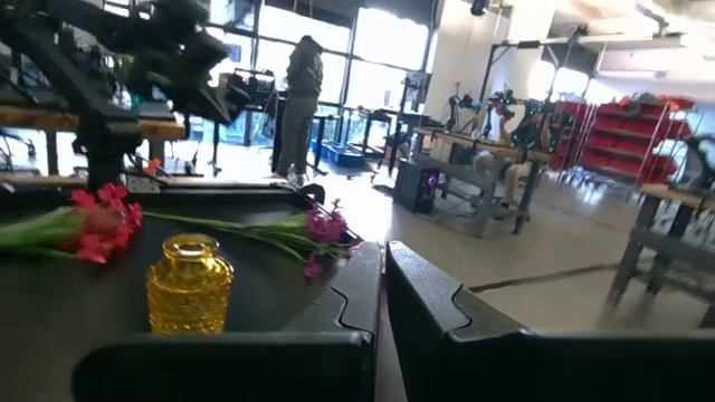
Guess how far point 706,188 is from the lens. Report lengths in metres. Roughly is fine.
2.23 m
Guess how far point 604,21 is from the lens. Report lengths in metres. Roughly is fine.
4.84 m
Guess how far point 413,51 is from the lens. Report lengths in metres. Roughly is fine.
5.13 m
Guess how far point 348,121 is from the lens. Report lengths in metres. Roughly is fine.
5.23 m
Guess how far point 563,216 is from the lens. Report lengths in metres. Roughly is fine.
4.44 m
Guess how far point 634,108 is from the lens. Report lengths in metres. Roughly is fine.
5.33 m
